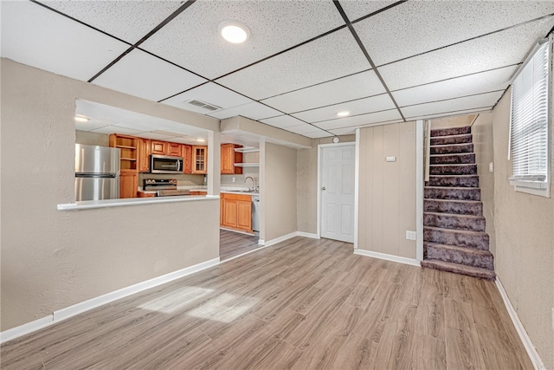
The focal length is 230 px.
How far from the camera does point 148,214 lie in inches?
109

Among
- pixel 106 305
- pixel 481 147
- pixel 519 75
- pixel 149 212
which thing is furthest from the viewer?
pixel 481 147

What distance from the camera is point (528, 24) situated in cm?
138

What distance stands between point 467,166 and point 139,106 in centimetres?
541

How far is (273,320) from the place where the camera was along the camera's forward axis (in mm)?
2160

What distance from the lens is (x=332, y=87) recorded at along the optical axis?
232cm

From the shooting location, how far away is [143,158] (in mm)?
5254

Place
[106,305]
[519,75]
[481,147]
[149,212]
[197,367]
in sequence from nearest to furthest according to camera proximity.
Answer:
[197,367] → [519,75] → [106,305] → [149,212] → [481,147]

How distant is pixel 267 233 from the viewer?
4570 millimetres

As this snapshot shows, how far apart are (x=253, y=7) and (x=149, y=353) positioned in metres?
2.43

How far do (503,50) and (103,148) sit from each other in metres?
5.42

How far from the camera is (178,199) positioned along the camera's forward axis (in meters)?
3.08

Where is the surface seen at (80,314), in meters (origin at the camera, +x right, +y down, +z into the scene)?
(-1.87, 1.23, 2.20)

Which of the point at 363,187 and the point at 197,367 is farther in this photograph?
the point at 363,187

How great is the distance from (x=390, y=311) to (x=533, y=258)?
1222 millimetres

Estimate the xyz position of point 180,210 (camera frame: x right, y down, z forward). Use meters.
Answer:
(-1.31, 0.35, 3.11)

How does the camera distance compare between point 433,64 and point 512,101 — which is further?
point 512,101

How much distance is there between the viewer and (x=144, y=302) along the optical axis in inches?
95.3

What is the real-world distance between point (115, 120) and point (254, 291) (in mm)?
2776

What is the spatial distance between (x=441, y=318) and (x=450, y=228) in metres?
2.11

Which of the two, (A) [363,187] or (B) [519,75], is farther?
(A) [363,187]

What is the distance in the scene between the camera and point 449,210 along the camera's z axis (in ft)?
13.0

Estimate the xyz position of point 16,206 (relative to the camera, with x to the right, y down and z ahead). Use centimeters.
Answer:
(-215, 18, 189)
